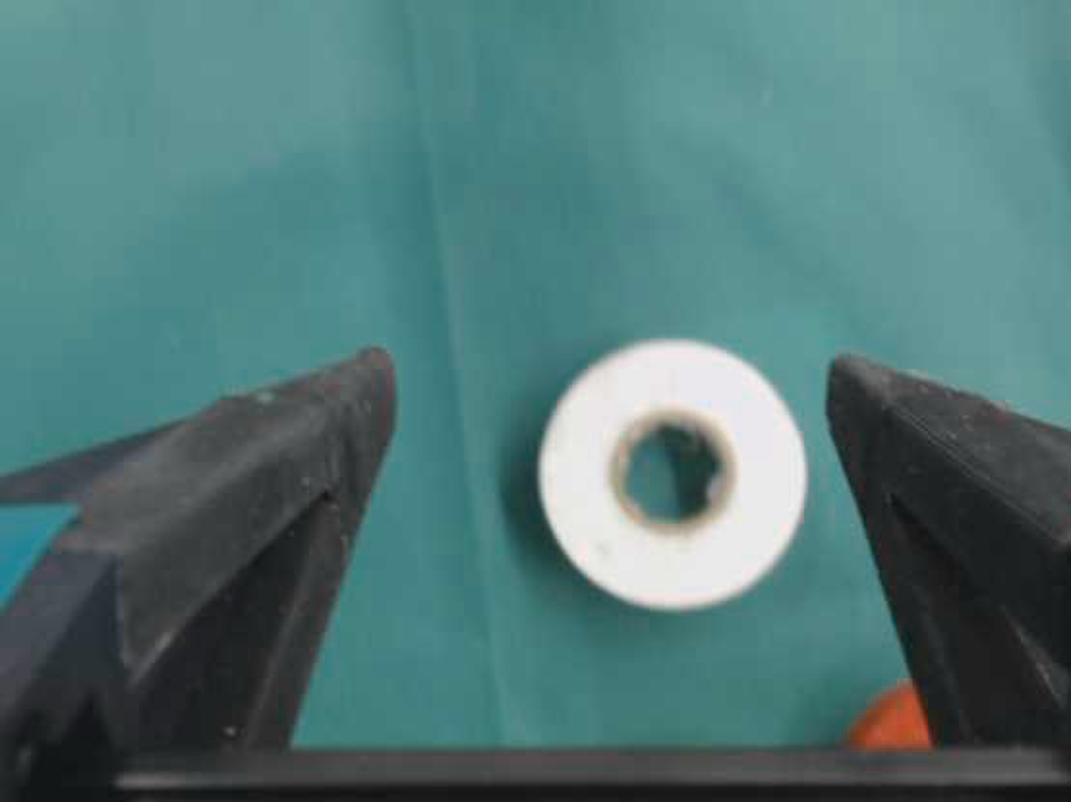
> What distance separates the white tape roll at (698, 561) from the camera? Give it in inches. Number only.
13.9
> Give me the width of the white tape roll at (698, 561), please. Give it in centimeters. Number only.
7.7
